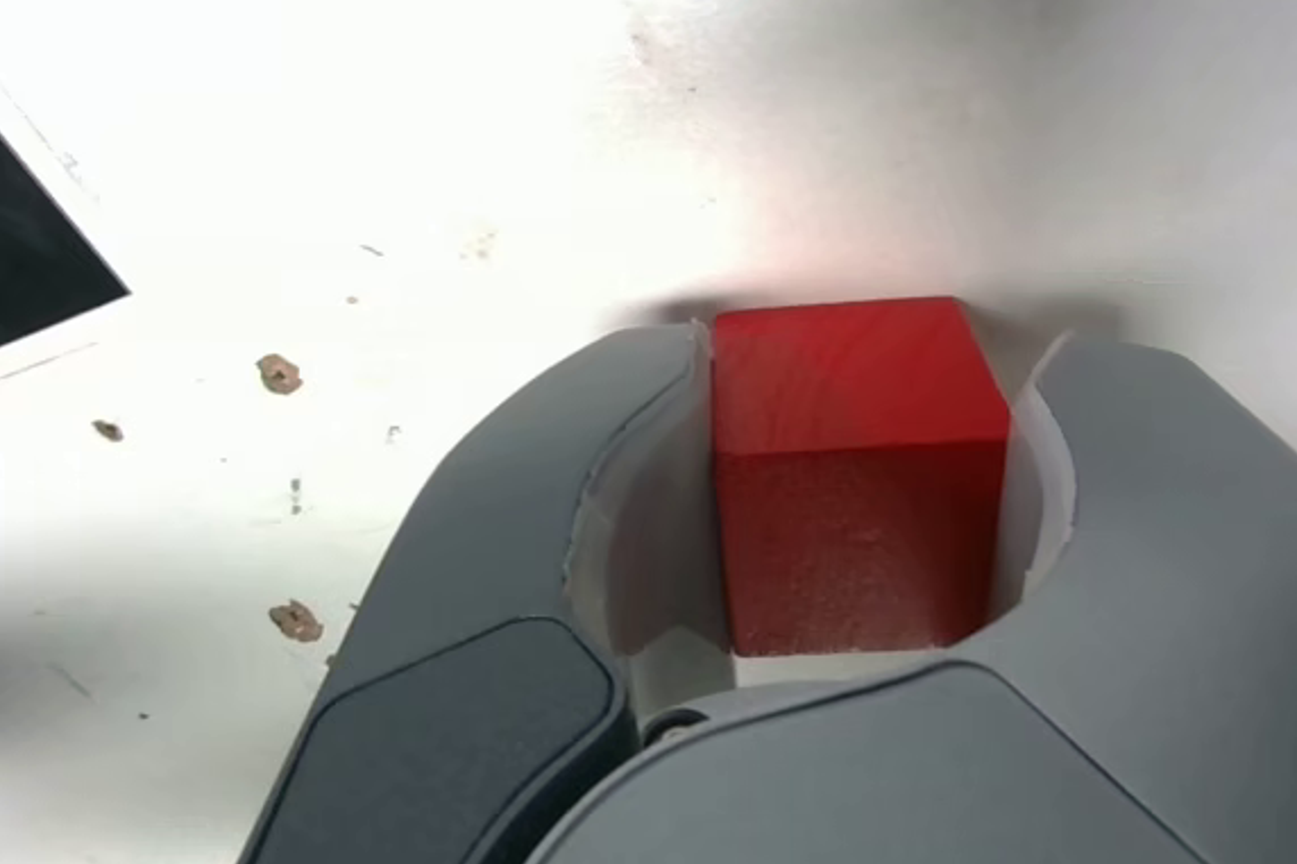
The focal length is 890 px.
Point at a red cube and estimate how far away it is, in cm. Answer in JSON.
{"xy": [858, 466], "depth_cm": 11.4}
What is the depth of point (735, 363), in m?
0.13
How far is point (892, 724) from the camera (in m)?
0.06
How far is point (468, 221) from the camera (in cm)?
13.9
